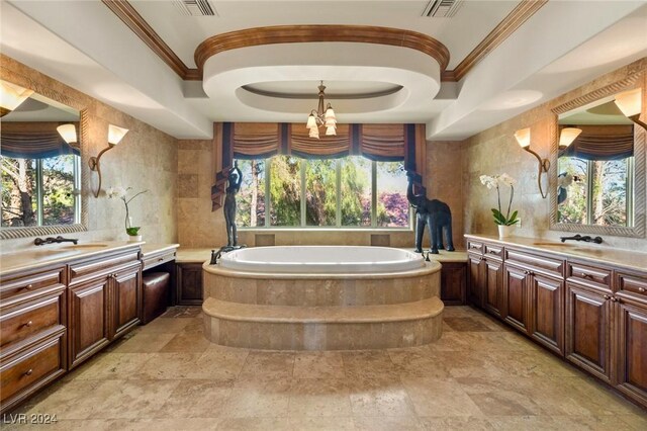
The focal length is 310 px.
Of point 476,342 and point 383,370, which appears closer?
point 383,370

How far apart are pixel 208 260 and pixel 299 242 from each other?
1.46 metres

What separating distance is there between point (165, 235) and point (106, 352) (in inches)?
77.8

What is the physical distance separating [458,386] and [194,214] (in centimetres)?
399

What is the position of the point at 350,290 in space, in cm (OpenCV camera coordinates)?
(24, 67, 278)

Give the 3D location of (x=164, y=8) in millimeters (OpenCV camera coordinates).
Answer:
(-1219, -1582, 2398)

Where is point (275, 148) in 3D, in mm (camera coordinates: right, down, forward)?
(-696, -974, 4539)

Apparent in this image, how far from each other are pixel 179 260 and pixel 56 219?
131cm

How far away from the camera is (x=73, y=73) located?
2369mm

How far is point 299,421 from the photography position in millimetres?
1732

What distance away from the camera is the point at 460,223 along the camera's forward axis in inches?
187

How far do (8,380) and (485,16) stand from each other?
397 centimetres

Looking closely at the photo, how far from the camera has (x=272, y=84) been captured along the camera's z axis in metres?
3.83

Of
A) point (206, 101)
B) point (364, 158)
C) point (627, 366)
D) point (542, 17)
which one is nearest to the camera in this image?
point (627, 366)

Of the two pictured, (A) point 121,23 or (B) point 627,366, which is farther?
(A) point 121,23

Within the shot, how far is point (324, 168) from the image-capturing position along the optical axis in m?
4.79

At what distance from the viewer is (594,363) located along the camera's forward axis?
206 centimetres

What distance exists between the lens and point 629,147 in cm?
229

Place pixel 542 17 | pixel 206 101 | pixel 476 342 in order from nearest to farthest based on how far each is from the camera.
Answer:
pixel 542 17 < pixel 476 342 < pixel 206 101

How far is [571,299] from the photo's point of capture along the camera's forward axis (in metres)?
2.23

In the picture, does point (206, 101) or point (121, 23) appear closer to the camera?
point (121, 23)

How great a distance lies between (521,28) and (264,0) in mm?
2009

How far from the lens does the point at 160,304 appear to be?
3.38 meters
